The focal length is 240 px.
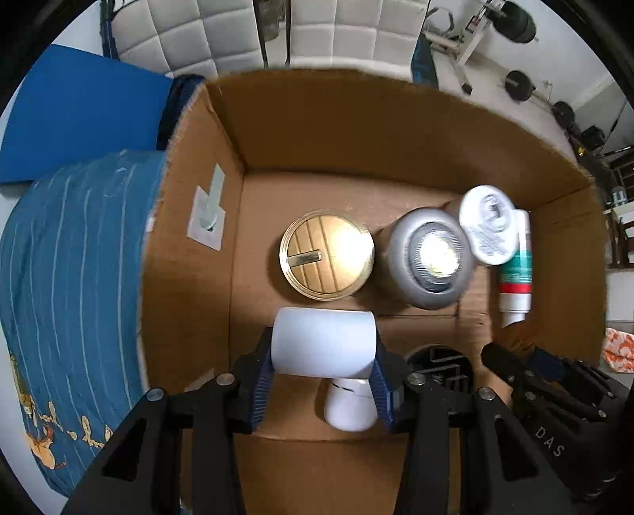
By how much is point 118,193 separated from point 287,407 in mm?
266

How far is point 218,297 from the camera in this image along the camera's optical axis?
0.528 ft

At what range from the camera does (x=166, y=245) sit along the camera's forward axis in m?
0.099

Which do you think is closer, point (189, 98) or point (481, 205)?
point (481, 205)

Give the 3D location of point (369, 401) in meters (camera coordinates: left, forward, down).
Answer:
(-0.038, 0.159, 0.101)

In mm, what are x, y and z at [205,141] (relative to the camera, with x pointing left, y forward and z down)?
(65, 115, -72)

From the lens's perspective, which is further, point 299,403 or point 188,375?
point 299,403

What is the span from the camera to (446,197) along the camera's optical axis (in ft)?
0.659

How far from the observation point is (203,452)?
0.042 metres

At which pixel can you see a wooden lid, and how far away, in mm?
(327, 254), 163 mm

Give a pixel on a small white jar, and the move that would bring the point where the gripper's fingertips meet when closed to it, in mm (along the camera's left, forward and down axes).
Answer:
(351, 404), offset (-25, 28, 67)

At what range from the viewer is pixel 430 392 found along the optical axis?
0.206 ft

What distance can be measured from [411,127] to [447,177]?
0.074 meters

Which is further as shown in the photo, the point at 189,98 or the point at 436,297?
the point at 189,98

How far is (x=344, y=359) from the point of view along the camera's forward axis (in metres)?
0.092

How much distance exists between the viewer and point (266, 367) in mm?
88

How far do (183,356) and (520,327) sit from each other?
0.223 metres

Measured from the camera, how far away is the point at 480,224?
159mm

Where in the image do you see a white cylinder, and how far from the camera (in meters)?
(323, 342), 0.094 meters

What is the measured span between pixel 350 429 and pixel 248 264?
0.511ft
